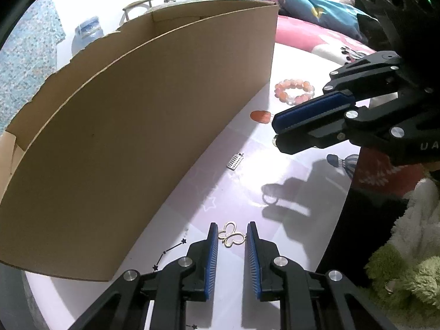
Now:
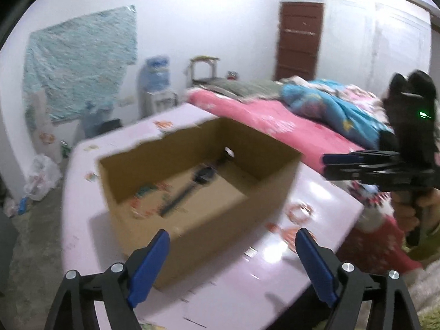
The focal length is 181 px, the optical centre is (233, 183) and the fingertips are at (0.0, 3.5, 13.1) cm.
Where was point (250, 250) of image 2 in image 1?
[236, 159]
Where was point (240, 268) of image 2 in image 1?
[226, 194]
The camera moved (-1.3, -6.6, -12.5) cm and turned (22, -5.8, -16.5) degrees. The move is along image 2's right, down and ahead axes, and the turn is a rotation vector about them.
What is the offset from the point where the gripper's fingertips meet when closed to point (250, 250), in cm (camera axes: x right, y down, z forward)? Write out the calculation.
Same point in image 1: (236, 159)
Lens distortion: too large to triangulate
Depth by eye ≈ 27.8 cm
Right of the camera ≈ 2.8 cm
Down from the camera ≈ 10.9 cm
Offset = (right, down, depth) - fingertips = (2.8, 10.9, 27.8) - (0.0, 3.5, 13.1) = (2.8, 7.4, 14.7) cm
Between the fingers? no
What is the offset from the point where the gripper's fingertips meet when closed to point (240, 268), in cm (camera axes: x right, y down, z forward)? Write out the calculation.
Same point in image 1: (226, 194)
Lens distortion: small
With the camera's turn undone = (226, 194) rotated by (-22, 5.8, 16.5) degrees = (231, 268)
Disparity in x = 231 - 240 = -9 px, too small to triangulate
Depth by eye ≈ 25.4 cm
Right of the camera ≈ 1.0 cm
Down from the camera ≈ 12.9 cm
Offset = (right, down, depth) - fingertips = (1.0, 12.9, 25.4) - (0.0, 3.5, 13.1) = (1.0, 9.4, 12.3) cm
Between the fingers? no
